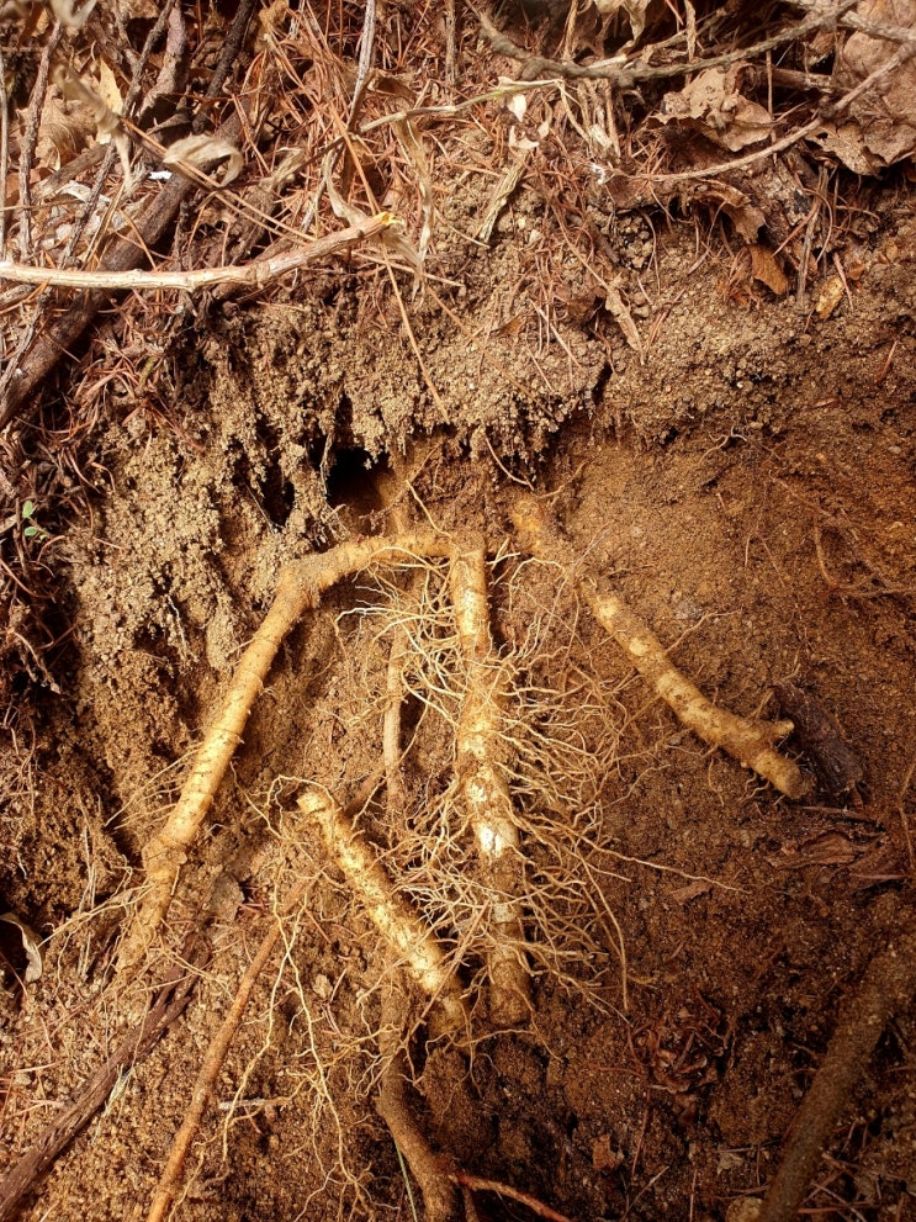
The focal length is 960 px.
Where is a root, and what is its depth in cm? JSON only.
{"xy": [491, 786], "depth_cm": 49.6}
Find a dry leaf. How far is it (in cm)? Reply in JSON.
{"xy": [718, 110], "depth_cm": 42.6}
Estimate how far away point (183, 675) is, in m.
0.52
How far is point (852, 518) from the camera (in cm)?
48.0
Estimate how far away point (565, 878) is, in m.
0.48
